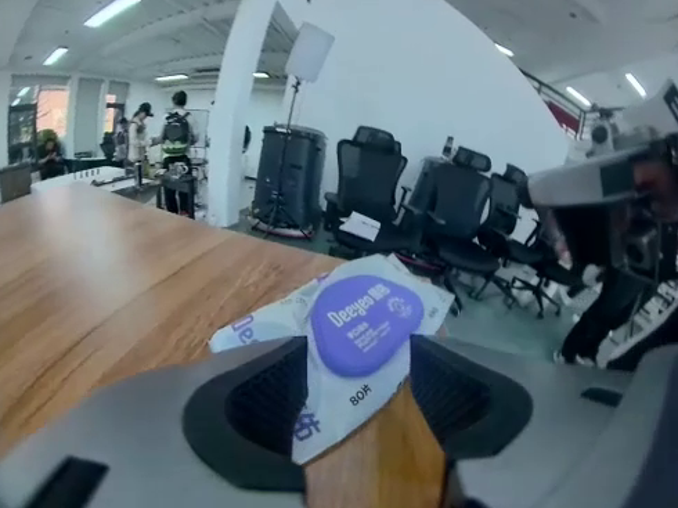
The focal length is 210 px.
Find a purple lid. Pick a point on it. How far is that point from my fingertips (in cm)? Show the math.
Where the fingertips would meet: at (374, 328), depth ~ 11.0 cm
Purple lid: at (361, 316), depth ~ 16.5 cm
Forward = object depth - fingertip depth = 16.5 - 11.0 = 5.5 cm
Right of the fingertips ~ -0.7 cm
Down from the fingertips ~ 1.6 cm
Straight-line distance = sqrt(forward**2 + right**2 + down**2) = sqrt(5.5**2 + (-0.7)**2 + 1.6**2) = 5.8 cm
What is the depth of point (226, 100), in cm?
150.3
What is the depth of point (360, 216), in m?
1.55
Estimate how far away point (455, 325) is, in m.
1.38
